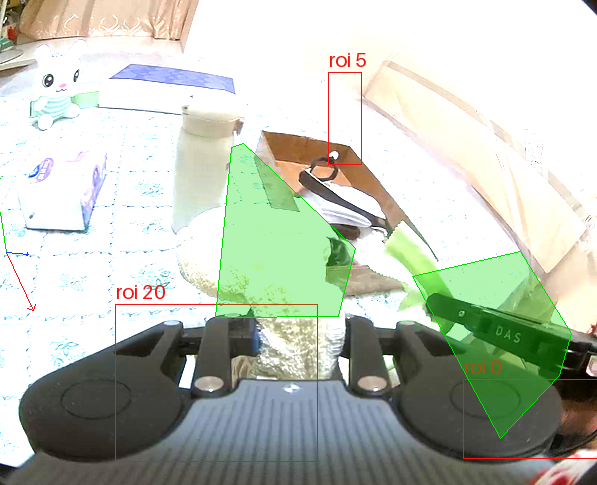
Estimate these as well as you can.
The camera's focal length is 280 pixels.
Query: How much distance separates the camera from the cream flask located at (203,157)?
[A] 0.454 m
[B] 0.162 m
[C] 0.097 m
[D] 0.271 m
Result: D
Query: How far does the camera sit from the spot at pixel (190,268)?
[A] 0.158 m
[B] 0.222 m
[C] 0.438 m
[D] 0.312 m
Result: A
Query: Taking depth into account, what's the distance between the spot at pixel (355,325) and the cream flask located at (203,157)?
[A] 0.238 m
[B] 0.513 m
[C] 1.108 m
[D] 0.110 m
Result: A
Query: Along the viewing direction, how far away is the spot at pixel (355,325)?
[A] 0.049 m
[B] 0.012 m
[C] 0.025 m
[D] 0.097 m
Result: D
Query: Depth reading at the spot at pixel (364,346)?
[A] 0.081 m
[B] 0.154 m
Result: A
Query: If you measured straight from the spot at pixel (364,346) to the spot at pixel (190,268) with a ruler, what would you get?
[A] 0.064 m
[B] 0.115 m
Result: B
